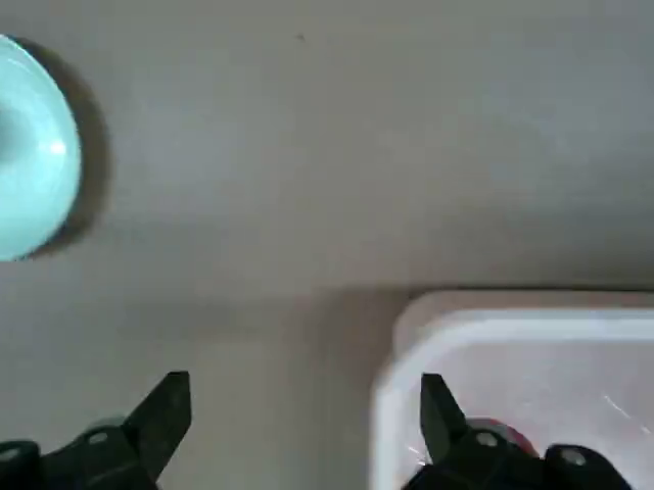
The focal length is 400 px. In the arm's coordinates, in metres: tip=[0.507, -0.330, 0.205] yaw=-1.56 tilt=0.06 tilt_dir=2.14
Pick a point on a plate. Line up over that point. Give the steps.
Plate: at (39, 138)
Where the gripper would land: (334, 270)
Gap right in the image ≈ -0.261 m
Gap up in the image ≈ 0.120 m
Image right, in the arm's axes = (cos(yaw), sin(yaw)) = (cos(-1.56), sin(-1.56)) = (0.011, -1.000)
Image up, in the arm's axes = (-sin(yaw), cos(yaw)) = (1.000, 0.011)
Move = gap right × image right + gap up × image up = -0.261 × (0.011, -1.000) + 0.120 × (1.000, 0.011) = (0.117, 0.262) m
Target = tip + move = (0.507, -0.330) + (0.117, 0.262) = (0.624, -0.068) m
Distance to move = √(0.117² + 0.262²) = 0.287 m
Lined up before the move (within 0.02 m)? 0.287 ≥ 0.02, so no
